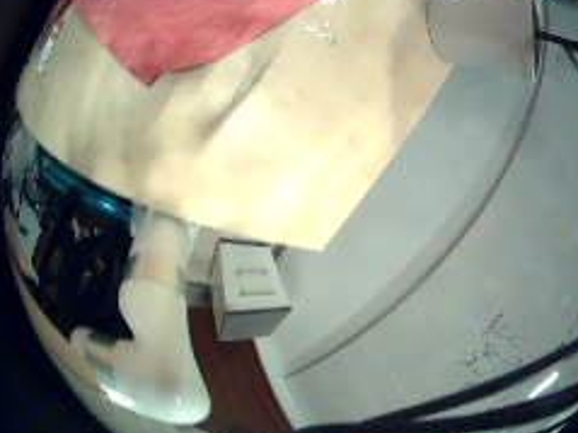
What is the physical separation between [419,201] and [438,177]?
0.14 metres

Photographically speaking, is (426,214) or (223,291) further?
(223,291)

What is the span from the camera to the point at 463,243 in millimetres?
483

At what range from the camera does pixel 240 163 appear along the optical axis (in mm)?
264

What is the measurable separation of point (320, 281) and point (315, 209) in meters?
0.82

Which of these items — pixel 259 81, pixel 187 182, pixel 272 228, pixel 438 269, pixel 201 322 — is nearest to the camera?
pixel 259 81

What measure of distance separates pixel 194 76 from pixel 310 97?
0.16 m

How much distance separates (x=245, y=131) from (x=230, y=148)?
3.2cm

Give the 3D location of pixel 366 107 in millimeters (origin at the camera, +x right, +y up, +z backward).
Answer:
(127, 184, -253)

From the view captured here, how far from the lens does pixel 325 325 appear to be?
971mm

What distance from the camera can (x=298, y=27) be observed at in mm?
155

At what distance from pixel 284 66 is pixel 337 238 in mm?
937

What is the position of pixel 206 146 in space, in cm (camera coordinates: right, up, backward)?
(-11.7, 9.1, -23.4)

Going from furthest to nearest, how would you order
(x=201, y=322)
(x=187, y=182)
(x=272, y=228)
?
(x=201, y=322) → (x=272, y=228) → (x=187, y=182)

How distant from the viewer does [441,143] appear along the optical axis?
581 mm

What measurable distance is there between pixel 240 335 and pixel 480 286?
136.6cm

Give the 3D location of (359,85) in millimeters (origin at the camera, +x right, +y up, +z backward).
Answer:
(105, 207, -225)

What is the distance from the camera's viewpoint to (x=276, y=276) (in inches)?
50.13

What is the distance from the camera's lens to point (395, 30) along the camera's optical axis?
6.39 inches

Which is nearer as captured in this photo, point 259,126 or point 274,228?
point 259,126

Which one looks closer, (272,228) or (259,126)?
(259,126)

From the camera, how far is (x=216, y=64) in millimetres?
169

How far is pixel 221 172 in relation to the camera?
0.870ft
